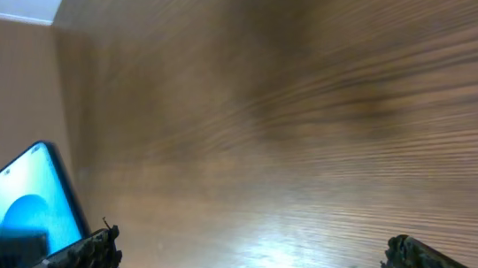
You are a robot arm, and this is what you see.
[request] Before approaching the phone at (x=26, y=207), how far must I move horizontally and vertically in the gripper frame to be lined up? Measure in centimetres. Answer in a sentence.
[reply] The alignment correction needed for the phone at (x=26, y=207) in gripper coordinates is 15.2 cm left and 4.7 cm down.
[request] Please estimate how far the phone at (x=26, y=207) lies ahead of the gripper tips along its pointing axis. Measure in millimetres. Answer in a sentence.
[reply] The fingertips would draw level with the phone at (x=26, y=207) after a forward move of 81 mm.
